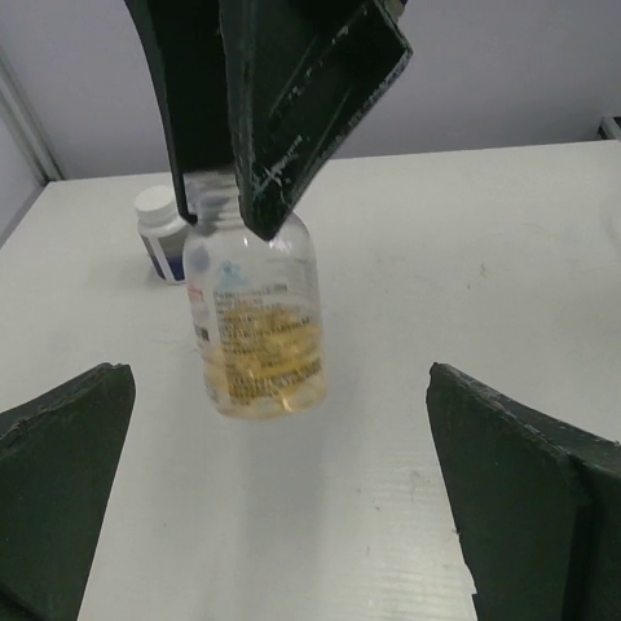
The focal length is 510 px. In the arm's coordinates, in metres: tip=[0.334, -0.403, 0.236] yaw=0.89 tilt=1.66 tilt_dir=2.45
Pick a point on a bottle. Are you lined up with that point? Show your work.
Bottle: pixel (251, 285)
Spot straight below the gripper: (343, 595)
Offset right in the picture: about -0.009 m
Offset up in the picture: about 0.039 m
Picture right, in the arm's axes = (cos(yaw), sin(yaw)) = (cos(0.89), sin(0.89)) = (0.629, 0.777)
Picture up, in the arm's axes = (-sin(yaw), cos(yaw)) = (-0.777, 0.629)
Move = offset right * picture right + offset up * picture up = -0.009 * (0.629, 0.777) + 0.039 * (-0.777, 0.629) = (-0.036, 0.018) m
New position = tip + move = (0.334, -0.403) + (-0.036, 0.018) = (0.298, -0.385) m
Length of the move = sqrt((-0.036)^2 + 0.018^2) = 0.040 m
Lined up (within 0.02 m)? 0.040 >= 0.02, so no
